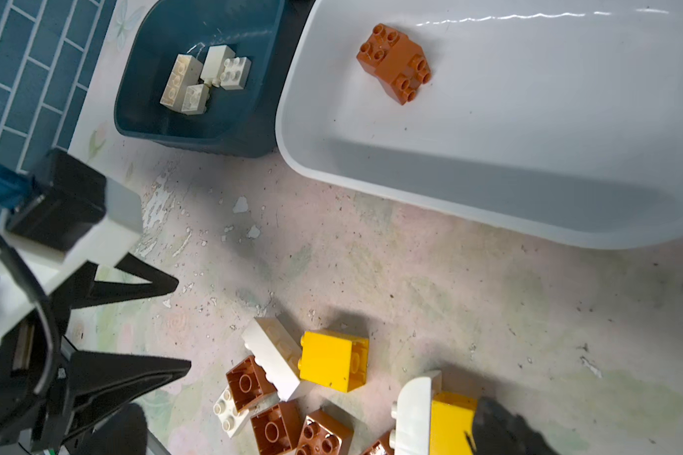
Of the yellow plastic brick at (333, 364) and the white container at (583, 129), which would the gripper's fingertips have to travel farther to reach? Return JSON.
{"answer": "white container"}
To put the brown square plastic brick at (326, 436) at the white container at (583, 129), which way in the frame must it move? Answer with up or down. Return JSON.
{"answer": "up"}
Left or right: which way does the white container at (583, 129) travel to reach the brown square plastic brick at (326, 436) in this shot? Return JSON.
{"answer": "left"}
